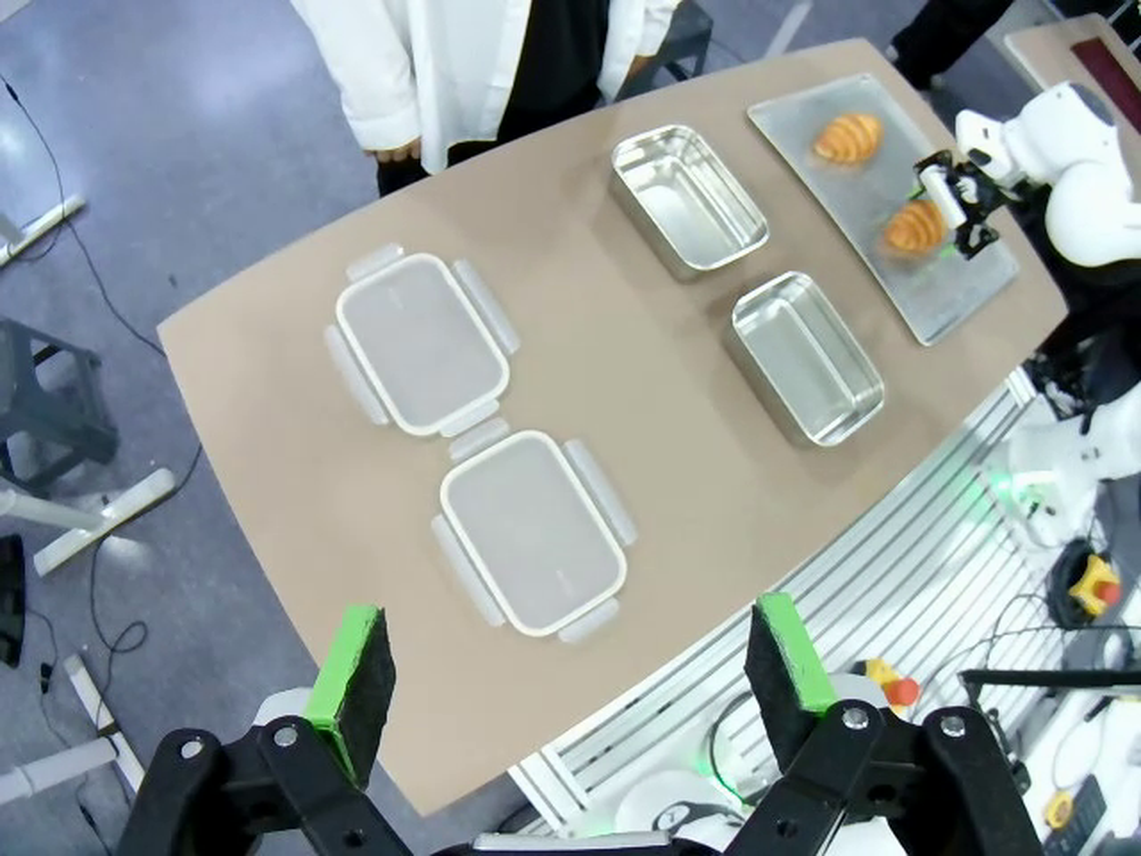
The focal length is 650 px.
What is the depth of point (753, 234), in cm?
72.3
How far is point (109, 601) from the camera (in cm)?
128.9
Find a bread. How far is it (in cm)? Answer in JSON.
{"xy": [849, 141], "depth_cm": 78.7}
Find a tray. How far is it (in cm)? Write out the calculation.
Position in the image: (806, 366)
Opposite edges: (754, 291), (851, 432)
Size in the image = √((851 - 754)² + (432 - 291)²) = 171 px
Real size ≈ 19.0 cm
Depth = focal length × real size / size in the image = 650 × 19.0 / 171 = 72.2 cm
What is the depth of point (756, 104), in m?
0.818
